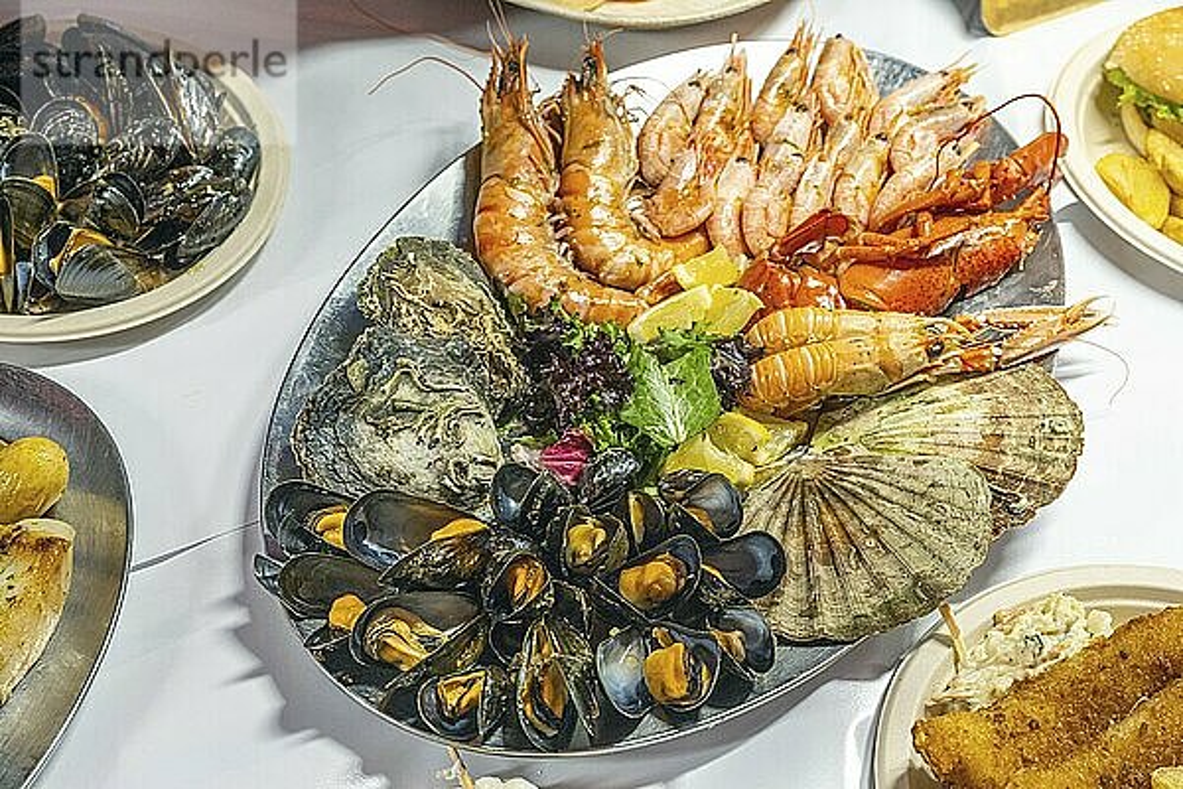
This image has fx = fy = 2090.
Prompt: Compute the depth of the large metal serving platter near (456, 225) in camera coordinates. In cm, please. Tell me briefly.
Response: Depth: 110.2 cm.

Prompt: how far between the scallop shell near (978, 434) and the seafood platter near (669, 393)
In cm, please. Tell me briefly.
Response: It comes to 14.8 cm.

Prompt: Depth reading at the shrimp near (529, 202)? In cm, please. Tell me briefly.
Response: Roughly 108.5 cm from the viewpoint.

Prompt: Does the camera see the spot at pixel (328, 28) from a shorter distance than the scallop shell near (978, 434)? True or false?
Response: False

